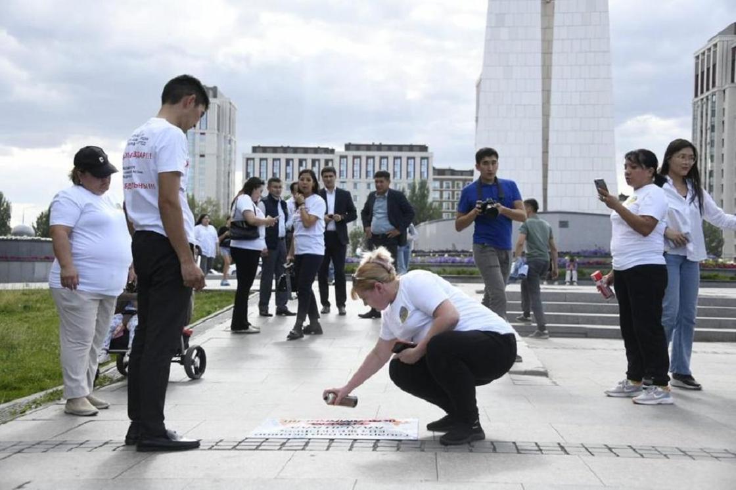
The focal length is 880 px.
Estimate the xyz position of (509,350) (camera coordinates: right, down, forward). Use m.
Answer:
(0.80, 0.60, 4.99)

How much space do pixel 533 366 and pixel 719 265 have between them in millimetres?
27274

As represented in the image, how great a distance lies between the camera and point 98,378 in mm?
7469

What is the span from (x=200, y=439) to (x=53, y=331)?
674cm

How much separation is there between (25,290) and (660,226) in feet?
49.4

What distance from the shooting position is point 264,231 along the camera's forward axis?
11.2 metres

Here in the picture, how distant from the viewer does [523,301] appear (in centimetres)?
1330

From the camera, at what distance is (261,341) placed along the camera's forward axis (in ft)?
32.7

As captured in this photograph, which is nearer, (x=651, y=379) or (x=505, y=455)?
(x=505, y=455)

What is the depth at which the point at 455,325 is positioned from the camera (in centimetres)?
484

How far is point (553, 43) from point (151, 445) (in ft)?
129

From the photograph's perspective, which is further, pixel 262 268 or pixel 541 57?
pixel 541 57

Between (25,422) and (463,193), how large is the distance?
15.0ft

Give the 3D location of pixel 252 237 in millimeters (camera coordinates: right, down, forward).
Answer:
(-1401, -92, 10672)

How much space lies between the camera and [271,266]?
11961 mm

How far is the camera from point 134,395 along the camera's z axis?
4.83 meters

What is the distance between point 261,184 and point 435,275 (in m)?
7.23

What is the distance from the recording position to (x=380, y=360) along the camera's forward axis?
16.0ft

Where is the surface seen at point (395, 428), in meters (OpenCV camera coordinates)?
(0.16, 1.07, 5.12)

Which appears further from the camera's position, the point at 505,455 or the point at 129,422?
the point at 129,422

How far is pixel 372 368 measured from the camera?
4879mm

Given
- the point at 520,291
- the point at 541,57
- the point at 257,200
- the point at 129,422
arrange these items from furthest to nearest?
the point at 541,57
the point at 520,291
the point at 257,200
the point at 129,422

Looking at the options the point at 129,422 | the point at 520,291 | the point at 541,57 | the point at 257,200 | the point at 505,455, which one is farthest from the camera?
the point at 541,57
